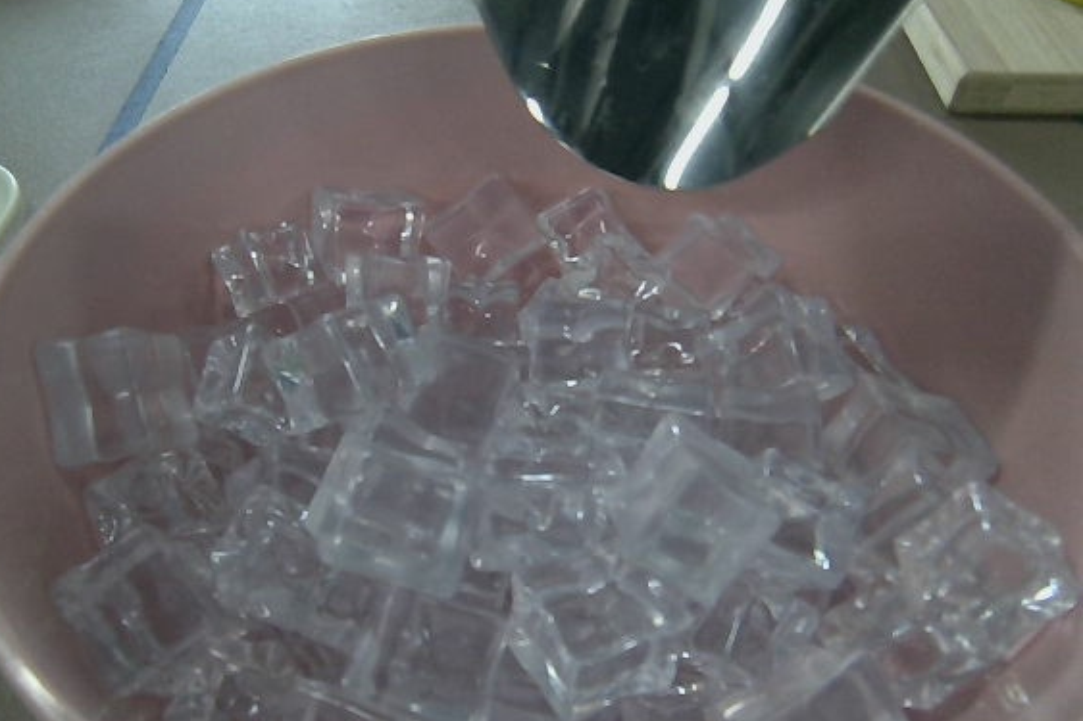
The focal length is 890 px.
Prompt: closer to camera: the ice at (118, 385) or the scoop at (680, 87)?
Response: The scoop.

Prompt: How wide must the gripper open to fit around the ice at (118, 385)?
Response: 31 mm.

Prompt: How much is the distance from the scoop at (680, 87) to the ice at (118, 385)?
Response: 121 mm.

